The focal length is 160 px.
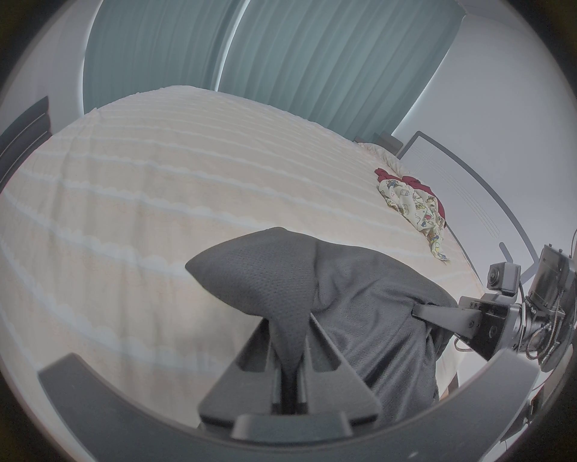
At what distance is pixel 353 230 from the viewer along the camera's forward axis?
0.912 feet

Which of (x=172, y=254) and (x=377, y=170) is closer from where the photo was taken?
(x=172, y=254)

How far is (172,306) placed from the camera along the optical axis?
103 millimetres

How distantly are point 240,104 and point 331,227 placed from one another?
802mm

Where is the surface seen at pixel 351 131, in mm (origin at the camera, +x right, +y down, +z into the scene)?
(666, -1040, 1398)

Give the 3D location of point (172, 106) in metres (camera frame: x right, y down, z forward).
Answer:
(-0.403, -0.435, 0.369)

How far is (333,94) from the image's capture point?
3.519 ft

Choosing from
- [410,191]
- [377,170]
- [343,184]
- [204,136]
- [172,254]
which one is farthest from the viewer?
[377,170]

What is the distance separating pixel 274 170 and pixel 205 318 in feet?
0.91

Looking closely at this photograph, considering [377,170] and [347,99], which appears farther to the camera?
[347,99]

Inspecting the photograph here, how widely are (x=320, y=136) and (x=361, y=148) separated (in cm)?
52.5

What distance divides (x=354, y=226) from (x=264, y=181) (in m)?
0.19

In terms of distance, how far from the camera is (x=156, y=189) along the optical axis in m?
0.16

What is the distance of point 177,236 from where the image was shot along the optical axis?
142 mm

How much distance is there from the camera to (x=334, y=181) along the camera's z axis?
38.4cm

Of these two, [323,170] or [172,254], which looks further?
[323,170]

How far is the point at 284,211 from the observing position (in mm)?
234

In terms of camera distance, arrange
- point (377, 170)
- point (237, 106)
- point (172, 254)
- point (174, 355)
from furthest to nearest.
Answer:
point (377, 170) → point (237, 106) → point (172, 254) → point (174, 355)

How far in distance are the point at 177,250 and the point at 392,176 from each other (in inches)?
32.86

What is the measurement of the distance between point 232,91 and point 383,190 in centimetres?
137.0

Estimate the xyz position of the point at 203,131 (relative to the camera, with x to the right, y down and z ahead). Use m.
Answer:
(-0.201, -0.237, 0.307)

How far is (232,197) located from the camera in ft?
0.69

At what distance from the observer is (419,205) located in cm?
45.3
